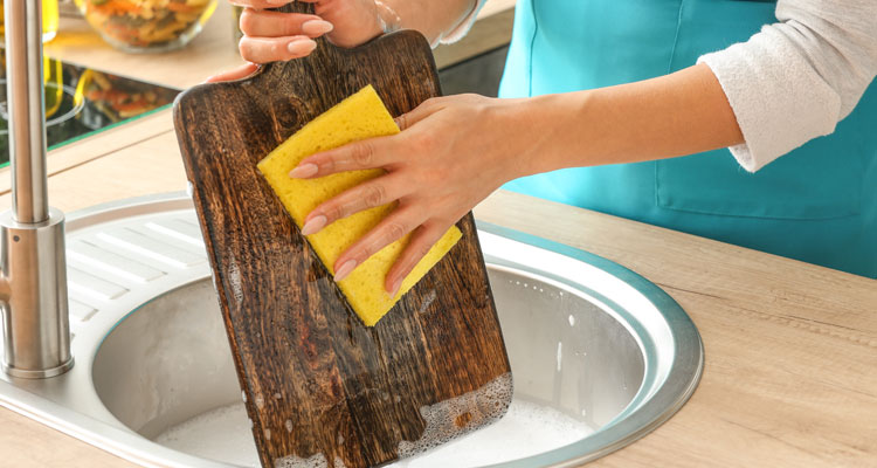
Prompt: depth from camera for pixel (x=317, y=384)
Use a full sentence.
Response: Measured from the camera, pixel (x=317, y=384) is 107.6 cm away.

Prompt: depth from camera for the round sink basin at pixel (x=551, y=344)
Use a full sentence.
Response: Measured from the camera, the round sink basin at pixel (x=551, y=344) is 125.1 cm away.

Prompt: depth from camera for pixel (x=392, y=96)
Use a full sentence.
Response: Measured from the camera, pixel (x=392, y=96) is 111.4 cm away.

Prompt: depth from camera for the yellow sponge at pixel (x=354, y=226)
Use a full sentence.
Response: Measured from the camera, the yellow sponge at pixel (x=354, y=226) is 107.1 cm away.

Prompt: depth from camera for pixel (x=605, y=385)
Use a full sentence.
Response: Measured from the camera, pixel (x=605, y=385) is 121.1 cm away.

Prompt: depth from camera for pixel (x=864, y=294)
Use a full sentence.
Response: Measured from the camera, pixel (x=864, y=294) is 115.7 cm away.

